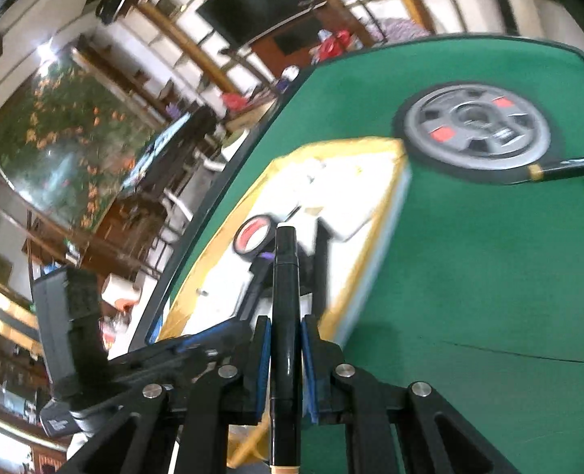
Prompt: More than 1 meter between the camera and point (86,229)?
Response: Yep.

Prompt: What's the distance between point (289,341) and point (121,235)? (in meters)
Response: 2.78 meters.

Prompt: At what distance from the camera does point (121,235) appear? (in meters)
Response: 2.21 meters.

